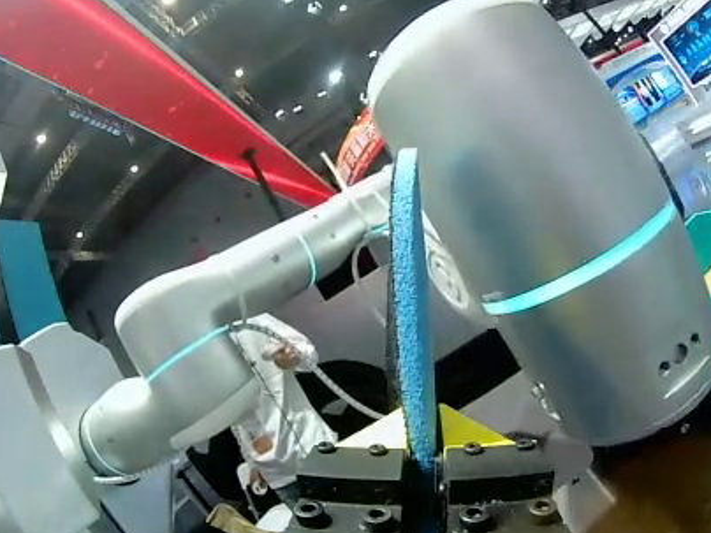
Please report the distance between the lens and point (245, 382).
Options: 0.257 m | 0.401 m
0.401 m
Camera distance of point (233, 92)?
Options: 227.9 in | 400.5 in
227.9 in
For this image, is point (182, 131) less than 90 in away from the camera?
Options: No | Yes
No
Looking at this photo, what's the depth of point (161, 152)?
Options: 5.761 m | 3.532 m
5.761 m
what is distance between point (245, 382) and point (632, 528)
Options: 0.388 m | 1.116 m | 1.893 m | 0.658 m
0.388 m
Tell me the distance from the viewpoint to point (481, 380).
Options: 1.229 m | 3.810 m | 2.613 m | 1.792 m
2.613 m
